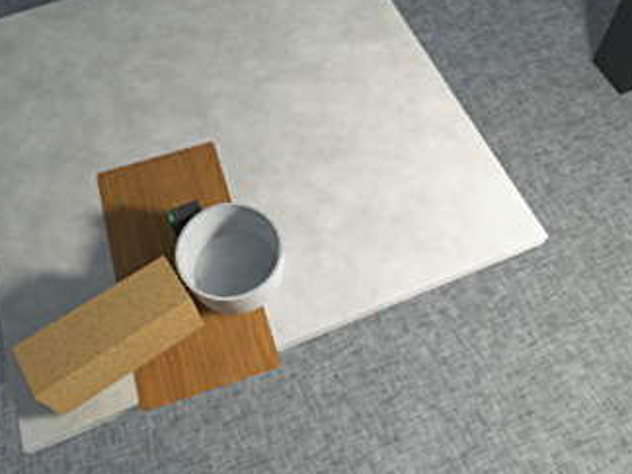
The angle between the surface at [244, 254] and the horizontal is 0 deg.
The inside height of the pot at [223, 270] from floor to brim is 7.3 cm.
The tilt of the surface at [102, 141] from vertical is 90 deg.
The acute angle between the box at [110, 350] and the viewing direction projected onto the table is 59 deg.
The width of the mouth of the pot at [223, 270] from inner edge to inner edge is 14.7 cm.
